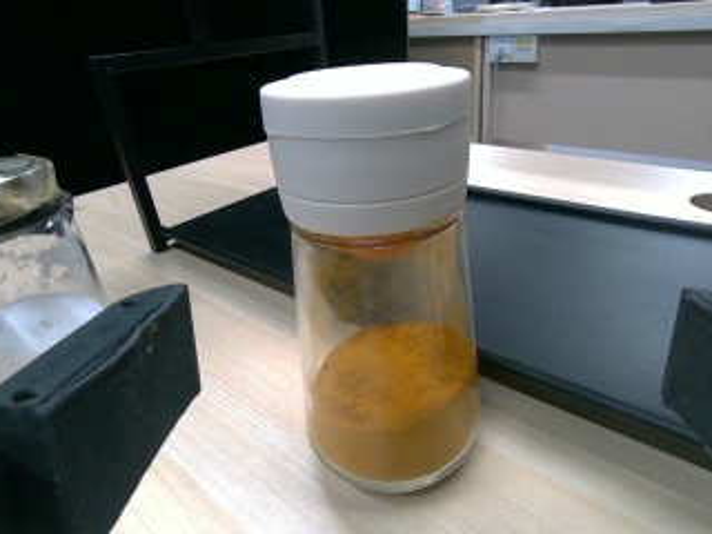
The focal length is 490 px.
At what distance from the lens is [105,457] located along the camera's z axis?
0.224 ft

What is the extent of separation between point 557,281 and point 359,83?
0.615 feet

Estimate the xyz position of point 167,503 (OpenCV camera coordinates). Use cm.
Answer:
(-6.5, 8.2, 17.1)

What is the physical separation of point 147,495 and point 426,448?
101mm

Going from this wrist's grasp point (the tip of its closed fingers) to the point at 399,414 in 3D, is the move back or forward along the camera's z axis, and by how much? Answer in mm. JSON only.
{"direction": "forward", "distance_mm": 35}

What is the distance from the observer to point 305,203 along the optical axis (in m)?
0.12

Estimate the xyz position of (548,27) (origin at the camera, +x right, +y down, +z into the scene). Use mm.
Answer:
(631, -783, 1541)

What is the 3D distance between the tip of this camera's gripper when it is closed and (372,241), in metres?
0.02

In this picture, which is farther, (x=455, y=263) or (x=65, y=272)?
(x=65, y=272)

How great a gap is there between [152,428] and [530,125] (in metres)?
1.89

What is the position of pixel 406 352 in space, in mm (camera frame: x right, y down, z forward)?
(15, 25, 139)

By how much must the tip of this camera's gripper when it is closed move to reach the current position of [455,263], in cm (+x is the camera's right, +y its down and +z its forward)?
(1.4, -0.7, 2.6)

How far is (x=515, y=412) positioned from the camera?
0.19 m

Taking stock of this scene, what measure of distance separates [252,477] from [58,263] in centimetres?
11.8

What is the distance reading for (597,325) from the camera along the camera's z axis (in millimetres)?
222

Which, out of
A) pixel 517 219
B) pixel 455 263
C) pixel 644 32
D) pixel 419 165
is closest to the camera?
pixel 419 165

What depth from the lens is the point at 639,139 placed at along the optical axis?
4.914 feet

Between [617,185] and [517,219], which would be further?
[617,185]

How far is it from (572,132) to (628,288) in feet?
5.25

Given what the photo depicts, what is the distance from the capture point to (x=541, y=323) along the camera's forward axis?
229mm

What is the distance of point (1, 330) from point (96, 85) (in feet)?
0.60

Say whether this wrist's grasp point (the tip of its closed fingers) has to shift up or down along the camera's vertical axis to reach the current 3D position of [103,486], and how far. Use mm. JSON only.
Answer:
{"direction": "down", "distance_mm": 24}

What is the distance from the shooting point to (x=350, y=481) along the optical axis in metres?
0.16

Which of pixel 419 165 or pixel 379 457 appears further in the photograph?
pixel 379 457

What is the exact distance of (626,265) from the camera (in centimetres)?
26.7

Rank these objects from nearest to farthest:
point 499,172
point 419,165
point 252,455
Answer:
point 419,165 → point 252,455 → point 499,172

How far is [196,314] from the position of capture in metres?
0.28
